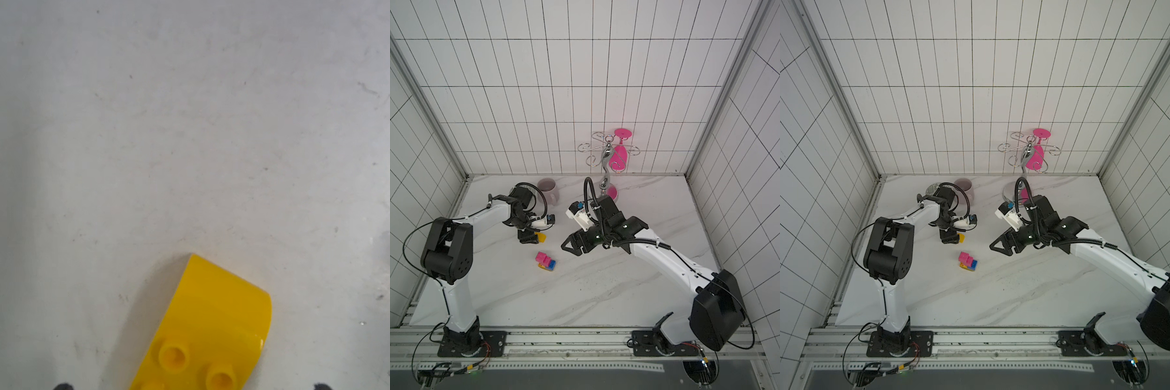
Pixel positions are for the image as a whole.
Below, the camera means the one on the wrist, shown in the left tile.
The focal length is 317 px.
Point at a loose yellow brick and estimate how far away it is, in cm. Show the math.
Location: (198, 361)
Endpoints: (154, 337), (247, 381)
Apparent size = sqrt((247 - 154)^2 + (381 - 337)^2) = 103 px
Real size ≈ 3.0 cm
Distance = focal length * real size / apparent size = 317 * 3.0 / 103 = 9.2 cm
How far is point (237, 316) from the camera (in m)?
0.09
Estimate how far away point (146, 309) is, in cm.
11.4
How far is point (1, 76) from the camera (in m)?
0.10
